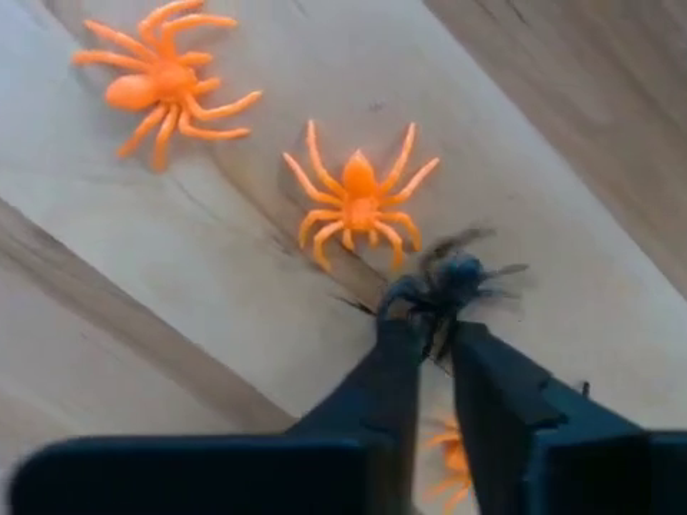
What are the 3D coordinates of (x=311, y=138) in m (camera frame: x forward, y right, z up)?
(0.094, -0.006, 0.024)

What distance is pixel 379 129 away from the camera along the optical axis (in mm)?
93

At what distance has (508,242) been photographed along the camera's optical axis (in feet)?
0.323

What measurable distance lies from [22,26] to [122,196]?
0.034 metres

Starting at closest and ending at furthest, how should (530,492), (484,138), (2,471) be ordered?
(530,492), (484,138), (2,471)

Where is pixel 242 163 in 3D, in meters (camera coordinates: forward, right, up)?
(0.097, -0.020, 0.019)

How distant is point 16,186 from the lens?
0.103 meters

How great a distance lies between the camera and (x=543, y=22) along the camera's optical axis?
8.3 cm

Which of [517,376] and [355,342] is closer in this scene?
[517,376]

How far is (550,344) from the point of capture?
0.106m

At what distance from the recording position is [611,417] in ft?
0.194

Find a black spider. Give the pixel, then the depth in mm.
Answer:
[455,279], 102 mm

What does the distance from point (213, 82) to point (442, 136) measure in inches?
1.78

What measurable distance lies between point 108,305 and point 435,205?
77mm

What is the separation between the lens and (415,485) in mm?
124

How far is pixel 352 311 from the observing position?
0.107 meters

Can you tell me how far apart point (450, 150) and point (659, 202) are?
1.84 inches

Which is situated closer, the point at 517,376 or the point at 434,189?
the point at 517,376
